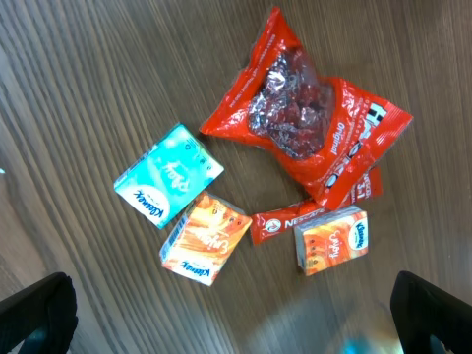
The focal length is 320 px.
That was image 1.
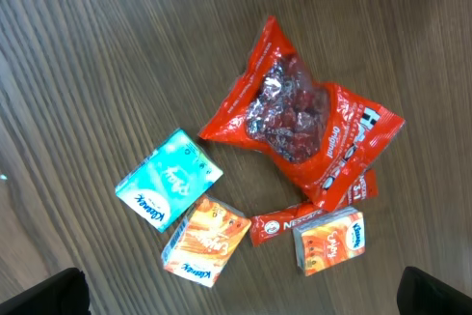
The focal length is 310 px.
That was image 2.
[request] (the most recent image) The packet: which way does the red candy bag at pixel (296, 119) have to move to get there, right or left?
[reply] Left.
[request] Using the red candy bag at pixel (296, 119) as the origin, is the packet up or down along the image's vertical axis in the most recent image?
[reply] Down.
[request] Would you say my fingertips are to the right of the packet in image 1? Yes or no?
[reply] Yes.
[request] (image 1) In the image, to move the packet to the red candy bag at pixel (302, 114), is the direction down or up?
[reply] Up.
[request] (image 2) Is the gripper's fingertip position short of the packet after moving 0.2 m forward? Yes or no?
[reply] No.
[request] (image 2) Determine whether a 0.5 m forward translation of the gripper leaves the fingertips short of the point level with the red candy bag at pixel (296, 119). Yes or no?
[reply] No.
